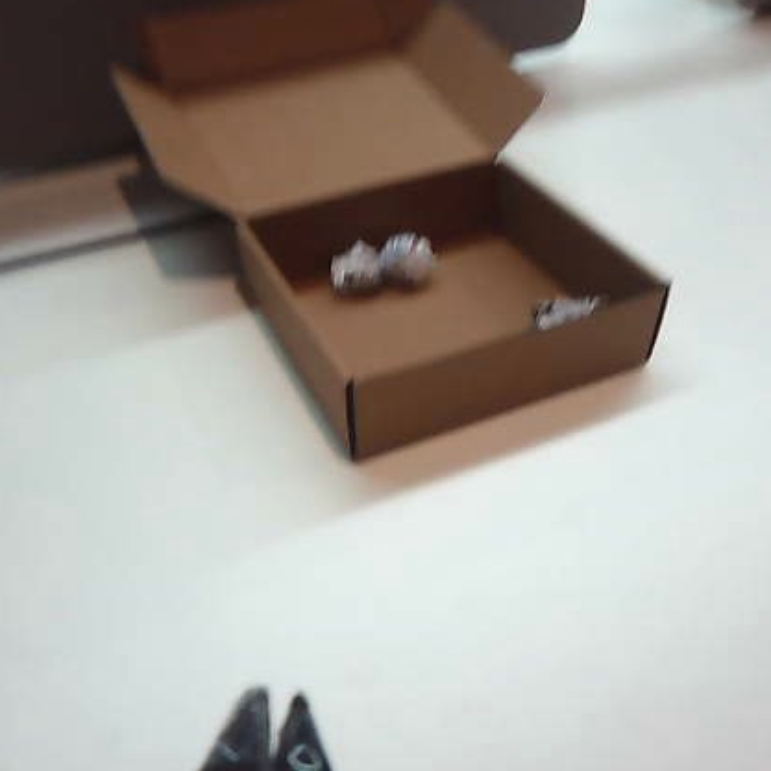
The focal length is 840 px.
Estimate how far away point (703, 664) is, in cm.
37.8
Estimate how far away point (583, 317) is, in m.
0.472
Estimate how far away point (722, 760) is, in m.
0.346
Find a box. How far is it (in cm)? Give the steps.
Location: (337, 115)
Endpoints: (248, 290), (541, 92)
Size in pixels = sqrt((541 - 248)^2 + (290 - 92)^2) = 354 px
Real size ≈ 26.1 cm
Depth = focal length * real size / size in pixels = 840 * 26.1 / 354 = 61.9 cm
